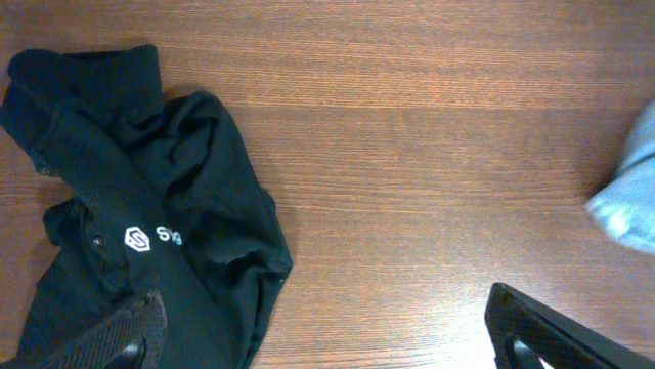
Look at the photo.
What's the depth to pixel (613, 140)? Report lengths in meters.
0.337 m
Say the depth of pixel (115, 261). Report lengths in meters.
0.283 m
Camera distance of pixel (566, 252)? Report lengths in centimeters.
33.3 cm
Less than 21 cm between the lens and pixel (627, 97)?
No
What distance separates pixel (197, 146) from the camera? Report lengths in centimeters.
28.9 cm
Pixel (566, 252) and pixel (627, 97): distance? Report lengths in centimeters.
17.2 cm
